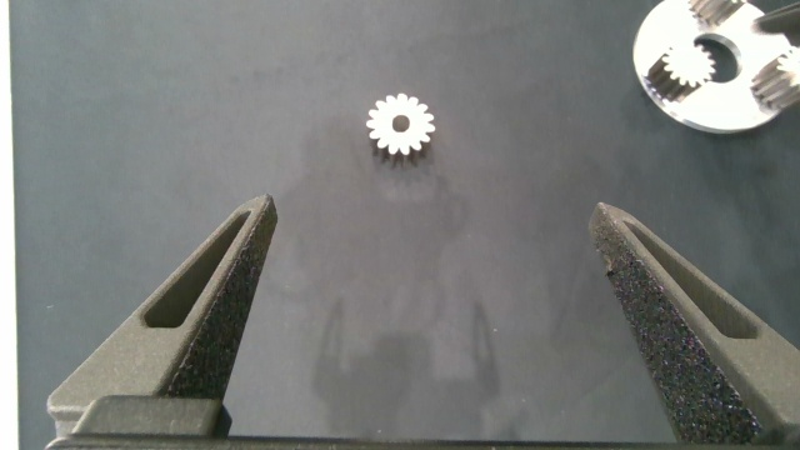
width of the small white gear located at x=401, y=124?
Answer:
5.0 centimetres
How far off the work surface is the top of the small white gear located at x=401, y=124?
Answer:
3.1 centimetres
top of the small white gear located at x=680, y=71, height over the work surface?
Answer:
2.2 centimetres
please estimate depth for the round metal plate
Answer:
34.8 centimetres
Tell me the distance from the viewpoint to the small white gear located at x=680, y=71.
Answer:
33.9 centimetres
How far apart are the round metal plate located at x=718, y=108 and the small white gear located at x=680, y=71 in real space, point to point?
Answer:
4.8 centimetres
